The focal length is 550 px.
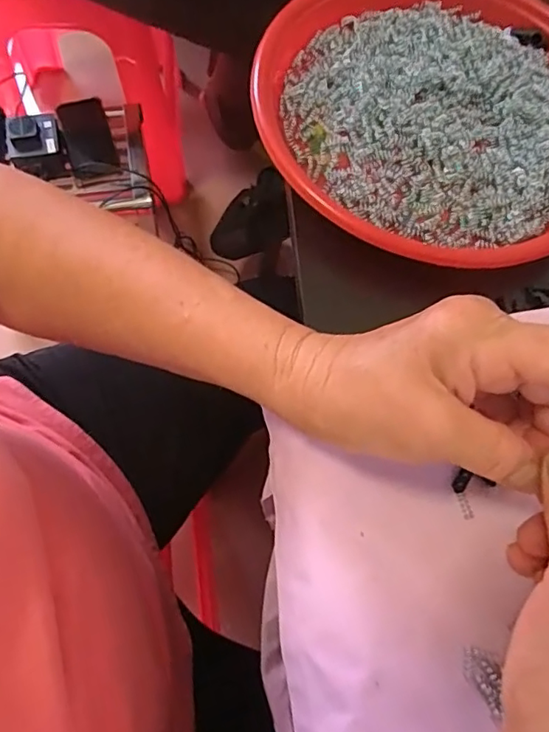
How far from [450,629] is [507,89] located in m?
0.331

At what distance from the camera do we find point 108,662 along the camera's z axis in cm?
28.5

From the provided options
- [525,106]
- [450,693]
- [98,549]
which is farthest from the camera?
[525,106]

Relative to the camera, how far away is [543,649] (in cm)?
18.9

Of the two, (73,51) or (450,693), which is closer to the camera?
(450,693)

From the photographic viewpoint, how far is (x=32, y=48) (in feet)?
4.033

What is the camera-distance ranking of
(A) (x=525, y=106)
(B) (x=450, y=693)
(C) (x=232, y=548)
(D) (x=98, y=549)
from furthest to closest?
1. (C) (x=232, y=548)
2. (A) (x=525, y=106)
3. (D) (x=98, y=549)
4. (B) (x=450, y=693)

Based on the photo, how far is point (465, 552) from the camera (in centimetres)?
27.8

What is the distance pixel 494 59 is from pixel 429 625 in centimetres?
35.4

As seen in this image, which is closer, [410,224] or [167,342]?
[167,342]

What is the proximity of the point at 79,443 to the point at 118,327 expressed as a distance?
0.613 ft

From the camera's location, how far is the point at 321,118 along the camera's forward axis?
0.354m

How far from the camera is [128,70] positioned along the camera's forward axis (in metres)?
0.960

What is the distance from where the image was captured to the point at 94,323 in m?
0.287

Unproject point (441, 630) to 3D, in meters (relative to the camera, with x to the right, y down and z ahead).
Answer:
(0.077, 0.121, 0.264)

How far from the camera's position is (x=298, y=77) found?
1.191ft

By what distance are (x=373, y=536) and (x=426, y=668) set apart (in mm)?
59

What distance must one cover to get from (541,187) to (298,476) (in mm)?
235

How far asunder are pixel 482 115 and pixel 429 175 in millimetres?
64

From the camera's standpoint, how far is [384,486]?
28.3 centimetres

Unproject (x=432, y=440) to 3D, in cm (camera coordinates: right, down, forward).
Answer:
(6.0, 2.8, 21.6)

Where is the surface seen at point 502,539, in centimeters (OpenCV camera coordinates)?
(11.3, 8.5, 28.2)

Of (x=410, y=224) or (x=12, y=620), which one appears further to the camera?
(x=410, y=224)
